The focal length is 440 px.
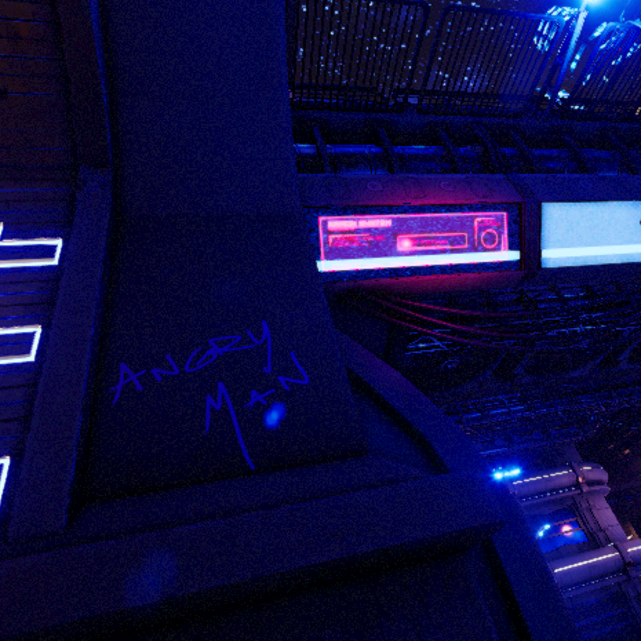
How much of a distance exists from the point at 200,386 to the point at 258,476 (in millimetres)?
1167

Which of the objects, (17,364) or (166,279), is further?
(166,279)

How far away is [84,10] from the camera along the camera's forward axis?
575 cm

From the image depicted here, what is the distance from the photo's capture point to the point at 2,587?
9.31ft

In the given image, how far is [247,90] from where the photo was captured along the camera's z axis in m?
6.87

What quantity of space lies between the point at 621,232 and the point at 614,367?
51.0ft

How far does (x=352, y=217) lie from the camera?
8.15 metres

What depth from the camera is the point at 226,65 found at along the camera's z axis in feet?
22.2

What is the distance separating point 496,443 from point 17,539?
24.9 metres

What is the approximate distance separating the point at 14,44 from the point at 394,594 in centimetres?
767

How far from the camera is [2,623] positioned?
273cm

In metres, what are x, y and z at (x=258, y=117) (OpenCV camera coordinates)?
(-0.94, -3.14, 6.89)

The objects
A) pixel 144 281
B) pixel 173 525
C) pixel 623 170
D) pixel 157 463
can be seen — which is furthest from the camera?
pixel 623 170

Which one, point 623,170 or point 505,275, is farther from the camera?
point 623,170

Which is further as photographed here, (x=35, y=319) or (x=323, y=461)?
(x=35, y=319)

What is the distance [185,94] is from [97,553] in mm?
6152

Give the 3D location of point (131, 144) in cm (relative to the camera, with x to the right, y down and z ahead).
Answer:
(-268, -254, 649)

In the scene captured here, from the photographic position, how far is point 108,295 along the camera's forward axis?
5.31 meters

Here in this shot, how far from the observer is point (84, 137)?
6074mm

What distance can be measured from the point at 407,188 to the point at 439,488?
6.49 metres

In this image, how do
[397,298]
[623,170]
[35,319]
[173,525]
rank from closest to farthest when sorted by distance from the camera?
[173,525] < [35,319] < [397,298] < [623,170]

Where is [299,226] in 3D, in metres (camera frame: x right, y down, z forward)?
(-0.28, -1.38, 6.51)

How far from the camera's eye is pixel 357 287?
27.2 feet
